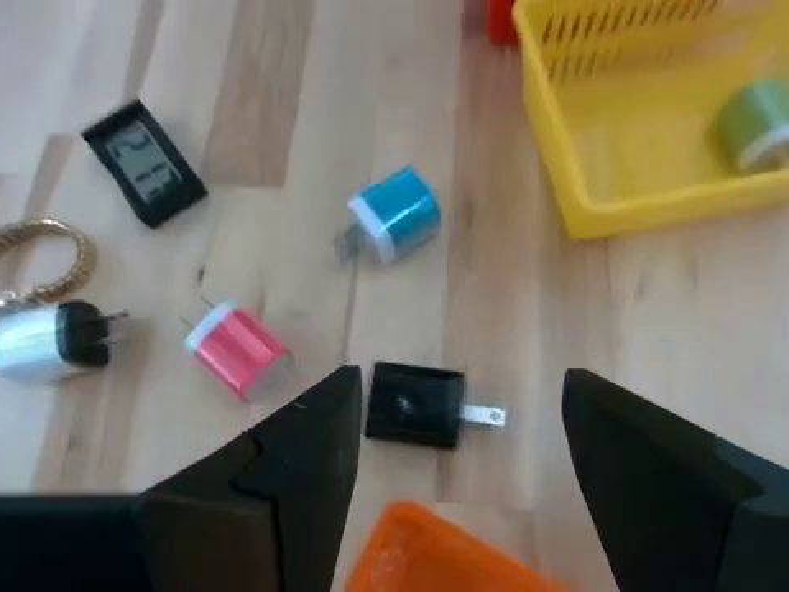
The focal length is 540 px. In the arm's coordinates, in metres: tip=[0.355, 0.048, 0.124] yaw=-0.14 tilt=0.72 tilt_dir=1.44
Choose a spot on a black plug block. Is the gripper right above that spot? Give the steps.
Black plug block: at (416, 403)
Where the gripper would land: (440, 441)
Offset right in the picture ≈ -0.009 m
Offset up in the picture ≈ 0.014 m
Picture right, in the arm's axes = (cos(yaw), sin(yaw)) = (cos(-0.14), sin(-0.14)) = (0.990, -0.140)
Picture up, in the arm's axes = (-sin(yaw), cos(yaw)) = (0.140, 0.990)
Move = offset right × picture right + offset up × picture up = -0.009 × (0.990, -0.140) + 0.014 × (0.140, 0.990) = (-0.007, 0.015) m
New position = tip + move = (0.355, 0.048) + (-0.007, 0.015) = (0.348, 0.063) m
Length of the move = √((-0.007)² + 0.015²) = 0.017 m
Lined up (within 0.02 m)? 0.017 < 0.02, so yes
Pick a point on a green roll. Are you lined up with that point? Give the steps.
Green roll: at (766, 122)
Where the gripper would land: (440, 441)
Offset right in the picture ≈ 0.156 m
Offset up in the picture ≈ 0.145 m
Picture right, in the arm's axes = (cos(yaw), sin(yaw)) = (cos(-0.14), sin(-0.14)) = (0.990, -0.140)
Picture up, in the arm's axes = (-sin(yaw), cos(yaw)) = (0.140, 0.990)
Move = offset right × picture right + offset up × picture up = 0.156 × (0.990, -0.140) + 0.145 × (0.140, 0.990) = (0.175, 0.122) m
New position = tip + move = (0.355, 0.048) + (0.175, 0.122) = (0.530, 0.170) m
Length of the move = √(0.175² + 0.122²) = 0.213 m
Lined up (within 0.02 m)? 0.213 ≥ 0.02, so no
